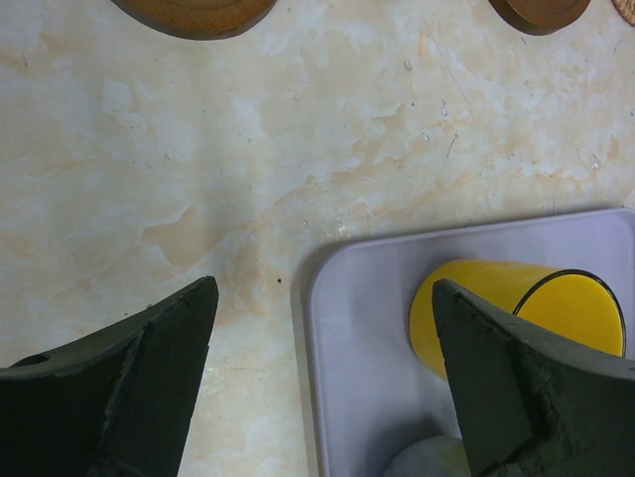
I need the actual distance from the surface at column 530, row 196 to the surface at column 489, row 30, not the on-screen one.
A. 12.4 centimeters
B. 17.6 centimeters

A.

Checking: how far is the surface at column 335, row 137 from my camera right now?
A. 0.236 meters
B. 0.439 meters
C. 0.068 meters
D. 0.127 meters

A.

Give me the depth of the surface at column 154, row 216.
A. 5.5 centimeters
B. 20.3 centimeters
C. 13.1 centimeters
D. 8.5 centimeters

B.

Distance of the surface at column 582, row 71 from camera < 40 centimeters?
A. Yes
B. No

A.

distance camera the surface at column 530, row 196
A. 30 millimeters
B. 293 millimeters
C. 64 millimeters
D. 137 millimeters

B.

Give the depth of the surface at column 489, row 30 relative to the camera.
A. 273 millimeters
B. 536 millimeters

A.

